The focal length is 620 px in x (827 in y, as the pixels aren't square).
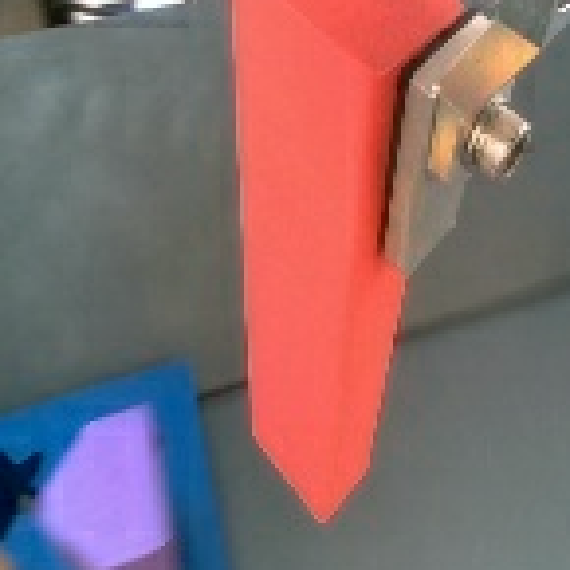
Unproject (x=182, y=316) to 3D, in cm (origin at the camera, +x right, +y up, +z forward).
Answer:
(-7.3, -1.7, 44.2)

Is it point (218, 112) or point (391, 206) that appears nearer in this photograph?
point (391, 206)

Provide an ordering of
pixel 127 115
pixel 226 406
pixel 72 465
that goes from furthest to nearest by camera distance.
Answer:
1. pixel 226 406
2. pixel 127 115
3. pixel 72 465

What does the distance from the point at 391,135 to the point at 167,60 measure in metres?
0.33

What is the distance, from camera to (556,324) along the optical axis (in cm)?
49.7

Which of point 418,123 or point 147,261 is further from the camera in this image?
point 147,261

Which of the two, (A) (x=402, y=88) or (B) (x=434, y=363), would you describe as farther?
(B) (x=434, y=363)

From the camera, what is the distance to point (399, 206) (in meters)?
0.13

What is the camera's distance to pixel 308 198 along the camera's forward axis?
0.456 ft

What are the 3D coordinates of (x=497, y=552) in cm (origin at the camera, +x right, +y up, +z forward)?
(14.2, -13.5, 40.8)

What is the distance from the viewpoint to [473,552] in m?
0.41

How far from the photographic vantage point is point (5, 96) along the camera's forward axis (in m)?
0.40

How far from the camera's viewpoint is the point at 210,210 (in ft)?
1.43

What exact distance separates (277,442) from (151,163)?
247 millimetres

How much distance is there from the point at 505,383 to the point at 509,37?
401 mm

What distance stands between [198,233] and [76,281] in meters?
0.09

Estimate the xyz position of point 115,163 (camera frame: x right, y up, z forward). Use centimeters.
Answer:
(-11.4, 6.2, 41.9)

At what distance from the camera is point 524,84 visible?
469 millimetres

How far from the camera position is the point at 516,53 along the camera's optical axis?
0.338ft

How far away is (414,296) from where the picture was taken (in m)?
0.48

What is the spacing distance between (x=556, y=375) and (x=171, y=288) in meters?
0.30

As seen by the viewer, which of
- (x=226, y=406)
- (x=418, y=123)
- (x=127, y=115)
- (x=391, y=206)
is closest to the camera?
(x=418, y=123)

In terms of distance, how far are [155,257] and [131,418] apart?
164mm
